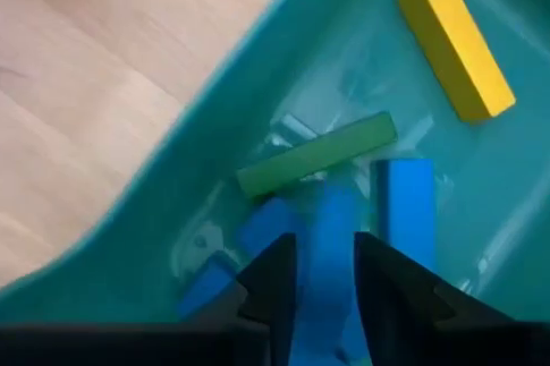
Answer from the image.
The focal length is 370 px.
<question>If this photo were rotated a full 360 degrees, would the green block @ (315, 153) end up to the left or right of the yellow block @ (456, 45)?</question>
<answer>left</answer>
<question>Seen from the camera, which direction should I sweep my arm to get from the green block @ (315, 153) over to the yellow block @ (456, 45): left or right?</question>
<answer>right</answer>
